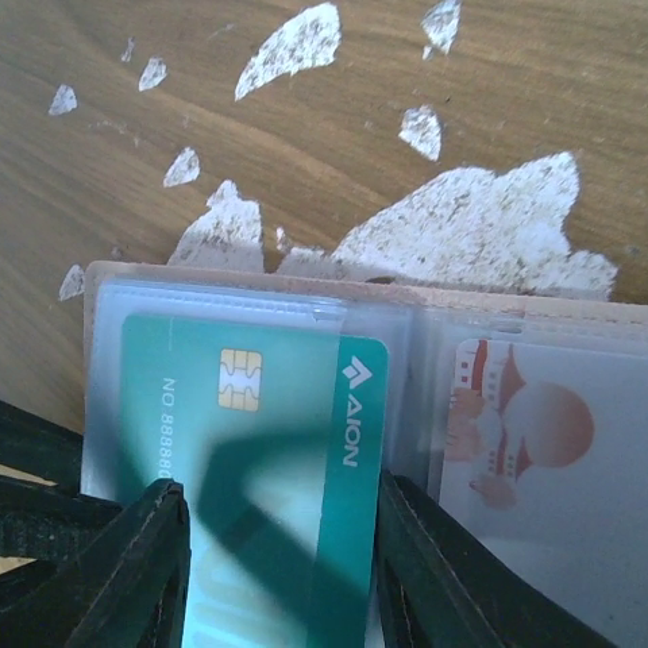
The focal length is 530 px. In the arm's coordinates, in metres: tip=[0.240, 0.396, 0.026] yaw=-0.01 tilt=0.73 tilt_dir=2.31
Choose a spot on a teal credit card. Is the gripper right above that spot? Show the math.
Teal credit card: pixel (263, 417)
Going straight down, the gripper lands at: (281, 507)
Offset right in the image: about -0.002 m
Offset up in the image: about 0.016 m
Image right, in the arm's axes = (cos(yaw), sin(yaw)) = (cos(-0.01), sin(-0.01)) = (1.000, -0.010)
Image up, in the arm's axes = (-sin(yaw), cos(yaw)) = (0.010, 1.000)
Move = offset right * image right + offset up * image up = -0.002 * (1.000, -0.010) + 0.016 * (0.010, 1.000) = (-0.002, 0.016) m
Goal = tip + move = (0.240, 0.396) + (-0.002, 0.016) = (0.238, 0.412) m
Length of the move = sqrt((-0.002)^2 + 0.016^2) = 0.016 m
Lined up (within 0.02 m)? 0.016 < 0.02, so yes
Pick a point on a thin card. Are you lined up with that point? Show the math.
Thin card: pixel (575, 473)
Going straight down, the gripper lands at: (281, 507)
Offset right in the image: about 0.047 m
Offset up in the image: about 0.009 m
Image right, in the arm's axes = (cos(yaw), sin(yaw)) = (cos(-0.01), sin(-0.01)) = (1.000, -0.010)
Image up, in the arm's axes = (-sin(yaw), cos(yaw)) = (0.010, 1.000)
Move = offset right * image right + offset up * image up = 0.047 * (1.000, -0.010) + 0.009 * (0.010, 1.000) = (0.047, 0.009) m
Goal = tip + move = (0.240, 0.396) + (0.047, 0.009) = (0.287, 0.405) m
Length of the move = sqrt(0.047^2 + 0.009^2) = 0.048 m
Lined up (within 0.02 m)? 0.048 >= 0.02, so no
